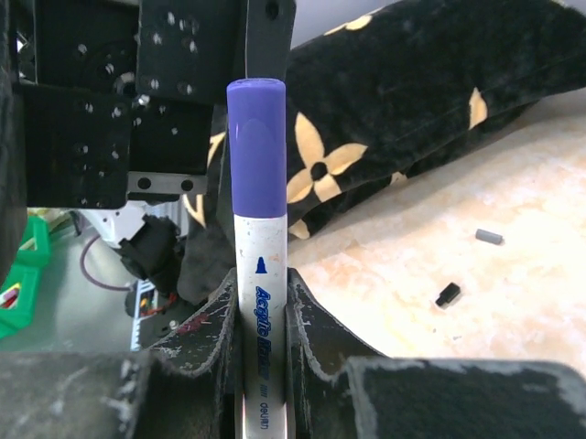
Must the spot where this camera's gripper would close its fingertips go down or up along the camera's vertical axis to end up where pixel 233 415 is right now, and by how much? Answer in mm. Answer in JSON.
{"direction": "down", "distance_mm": 20}

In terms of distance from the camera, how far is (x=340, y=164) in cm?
55.3

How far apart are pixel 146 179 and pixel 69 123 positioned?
40mm

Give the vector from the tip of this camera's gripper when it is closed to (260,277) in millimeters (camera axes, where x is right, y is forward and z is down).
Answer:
(1, -43, -6)

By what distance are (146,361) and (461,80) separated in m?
0.591

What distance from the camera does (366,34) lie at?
57.8cm

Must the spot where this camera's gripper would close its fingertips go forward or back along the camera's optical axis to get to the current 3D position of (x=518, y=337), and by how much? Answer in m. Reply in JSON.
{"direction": "forward", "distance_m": 0.295}

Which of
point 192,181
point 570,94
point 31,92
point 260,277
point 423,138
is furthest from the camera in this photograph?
point 570,94

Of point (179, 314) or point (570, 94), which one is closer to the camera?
point (179, 314)

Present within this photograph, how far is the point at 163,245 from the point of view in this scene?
22.44 inches

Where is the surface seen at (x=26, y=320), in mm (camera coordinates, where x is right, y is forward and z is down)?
(-495, 708, 188)

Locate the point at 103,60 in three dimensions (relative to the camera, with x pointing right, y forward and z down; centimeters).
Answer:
(-7.6, 15.5, -6.3)

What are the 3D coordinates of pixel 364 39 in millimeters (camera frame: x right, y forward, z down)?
(103, 574, -259)

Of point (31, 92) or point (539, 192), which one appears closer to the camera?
point (31, 92)

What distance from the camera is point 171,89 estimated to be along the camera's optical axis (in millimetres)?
163

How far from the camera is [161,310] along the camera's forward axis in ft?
2.065

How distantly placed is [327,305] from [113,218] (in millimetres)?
315

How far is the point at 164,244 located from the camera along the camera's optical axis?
57.1 centimetres

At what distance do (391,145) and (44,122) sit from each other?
0.467 meters

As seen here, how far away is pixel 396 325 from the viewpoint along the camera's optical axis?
1.636 ft

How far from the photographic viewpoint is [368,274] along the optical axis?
560 millimetres

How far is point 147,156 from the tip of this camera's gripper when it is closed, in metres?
0.081

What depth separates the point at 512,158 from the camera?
0.610m

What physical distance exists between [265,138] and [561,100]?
0.740 meters

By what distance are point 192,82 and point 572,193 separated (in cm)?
55.8

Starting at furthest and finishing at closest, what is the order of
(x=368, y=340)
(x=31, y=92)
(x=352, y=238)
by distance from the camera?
(x=352, y=238) > (x=368, y=340) > (x=31, y=92)

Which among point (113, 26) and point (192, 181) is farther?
point (192, 181)
